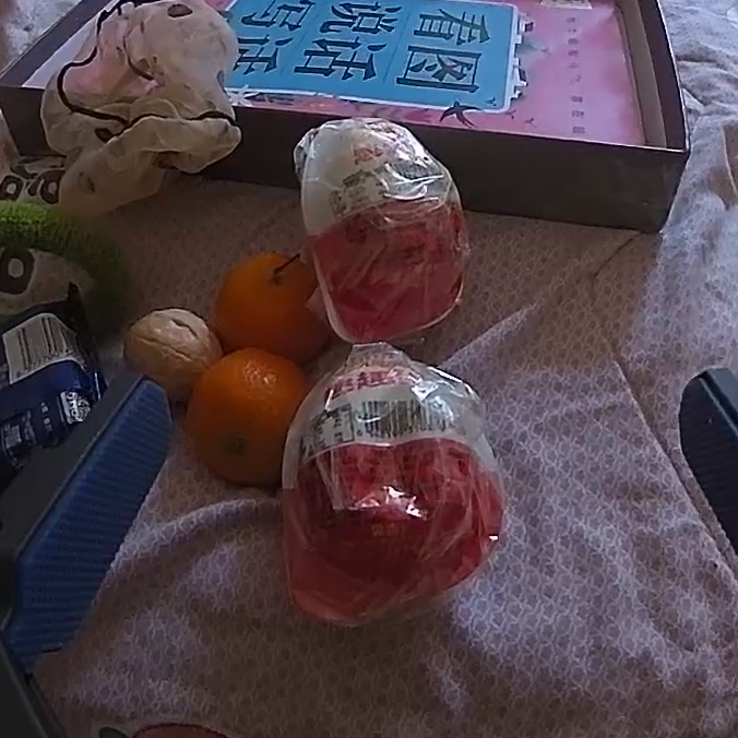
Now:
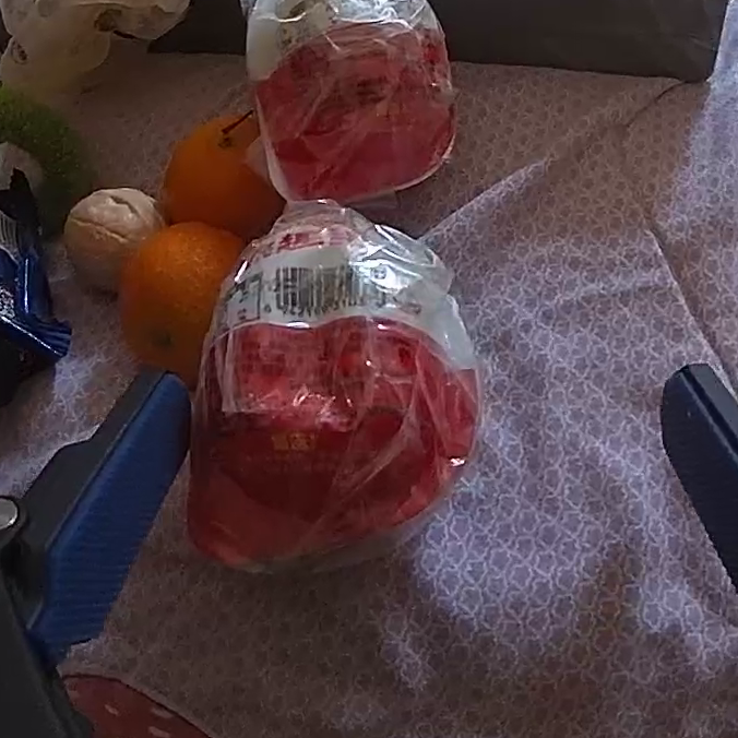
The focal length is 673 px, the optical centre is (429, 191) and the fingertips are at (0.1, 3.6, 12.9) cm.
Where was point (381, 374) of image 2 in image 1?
[450, 479]
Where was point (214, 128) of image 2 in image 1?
[262, 265]
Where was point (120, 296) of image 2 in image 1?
[190, 406]
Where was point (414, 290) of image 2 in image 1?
[462, 418]
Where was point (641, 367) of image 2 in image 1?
[611, 467]
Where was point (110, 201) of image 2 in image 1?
[172, 323]
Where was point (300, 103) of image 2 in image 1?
[355, 261]
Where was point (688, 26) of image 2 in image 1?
[649, 192]
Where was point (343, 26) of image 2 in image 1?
[392, 202]
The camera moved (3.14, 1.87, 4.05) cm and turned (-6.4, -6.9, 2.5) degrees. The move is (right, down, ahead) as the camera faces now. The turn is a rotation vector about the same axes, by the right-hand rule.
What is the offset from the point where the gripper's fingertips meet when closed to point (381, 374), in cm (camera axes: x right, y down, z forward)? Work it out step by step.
In image 1: (450, 479)
Lens distortion: large, but it mostly cancels out here
Without the rotation = (450, 479) rotated by (6.4, 6.9, -2.5) degrees = (540, 394)
Disparity in x = 540 - 381 = 159 px
Pixels from centre = 540 - 429 = 111 px
Depth = (focal length * move right - pixels from centre * move ahead) / disparity = (673 * 3.14 - 111 * 4.05) / 159 = (2113.22 - 449.55) / 159 = 1663.67 / 159 = 10.5 cm
Right of the camera = (x - centre x) * depth / focal length = (381 - 429) * 10.5 / 673 = -0.7 cm
Down from the camera = (y - centre y) * depth / focal length = (374 - 191) * 10.5 / 673 = 2.9 cm
Offset = (right, down, depth) - fingertips = (-0.7, 2.9, 10.5) - (0.1, 3.6, 12.9) = (-0.8, -0.7, -2.4) cm
Between the fingers? maybe
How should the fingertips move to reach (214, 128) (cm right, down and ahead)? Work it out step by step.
In image 1: (262, 265)
Lens distortion: small
Without the rotation = (262, 265) rotated by (6.4, 6.9, -2.5) degrees = (348, 194)
Disparity in x = 348 - 214 = 134 px
Pixels from centre = 348 - 429 = -81 px
Depth = (focal length * move right - pixels from centre * move ahead) / disparity = (673 * 3.14 - (-81) * 4.05) / 134 = (2113.22 - (-328.05)) / 134 = 2441.27 / 134 = 18.2 cm
Right of the camera: about -6.0 cm
Down from the camera: about -1.8 cm
Offset = (right, down, depth) - fingertips = (-6.0, -1.8, 18.2) - (0.1, 3.6, 12.9) = (-6.1, -5.4, 5.3) cm
Between the fingers? no
